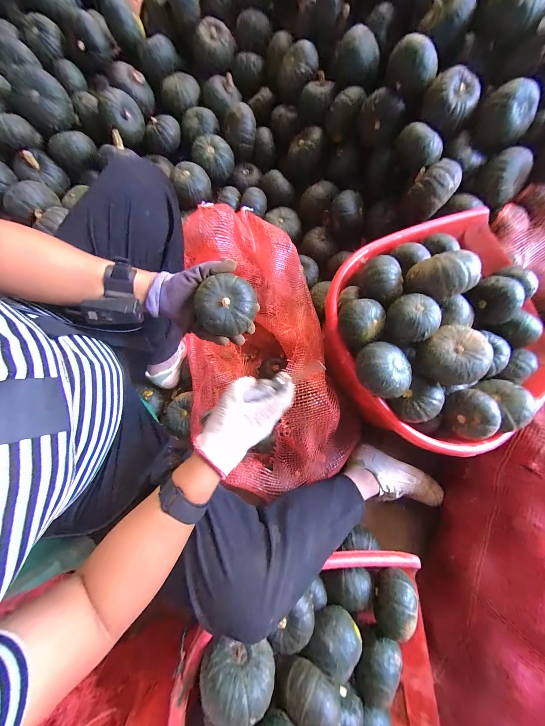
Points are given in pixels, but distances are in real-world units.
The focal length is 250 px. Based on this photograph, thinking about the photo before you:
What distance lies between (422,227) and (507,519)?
582mm

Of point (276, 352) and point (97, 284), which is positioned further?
point (276, 352)

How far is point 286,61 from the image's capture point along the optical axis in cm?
63.7

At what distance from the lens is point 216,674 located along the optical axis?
336 mm

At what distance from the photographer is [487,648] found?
38.9 centimetres

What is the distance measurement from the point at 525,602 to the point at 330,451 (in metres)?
0.364

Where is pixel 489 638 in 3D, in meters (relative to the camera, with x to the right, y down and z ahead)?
(0.345, 0.439, 0.393)

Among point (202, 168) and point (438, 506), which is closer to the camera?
point (438, 506)

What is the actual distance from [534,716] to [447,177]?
89.1 centimetres

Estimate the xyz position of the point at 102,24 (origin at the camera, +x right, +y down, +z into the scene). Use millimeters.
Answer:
(-437, -869, 634)

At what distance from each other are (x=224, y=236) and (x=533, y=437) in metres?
0.762

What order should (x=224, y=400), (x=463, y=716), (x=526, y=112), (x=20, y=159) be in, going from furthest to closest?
1. (x=20, y=159)
2. (x=526, y=112)
3. (x=463, y=716)
4. (x=224, y=400)

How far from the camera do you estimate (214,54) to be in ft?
2.237

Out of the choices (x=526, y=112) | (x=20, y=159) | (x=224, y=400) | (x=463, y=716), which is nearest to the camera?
(x=224, y=400)

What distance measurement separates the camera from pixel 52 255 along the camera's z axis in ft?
1.045

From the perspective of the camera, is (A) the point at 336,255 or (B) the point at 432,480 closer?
(B) the point at 432,480

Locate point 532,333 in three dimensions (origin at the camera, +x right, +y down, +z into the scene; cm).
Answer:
(50.8, -5.7, 48.2)

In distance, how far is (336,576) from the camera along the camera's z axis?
0.455 metres

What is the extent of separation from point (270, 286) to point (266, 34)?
26.44 inches

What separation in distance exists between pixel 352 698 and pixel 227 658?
235 mm

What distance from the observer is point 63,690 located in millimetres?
229

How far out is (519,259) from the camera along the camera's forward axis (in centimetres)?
52.2

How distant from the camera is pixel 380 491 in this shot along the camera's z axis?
55.2 cm
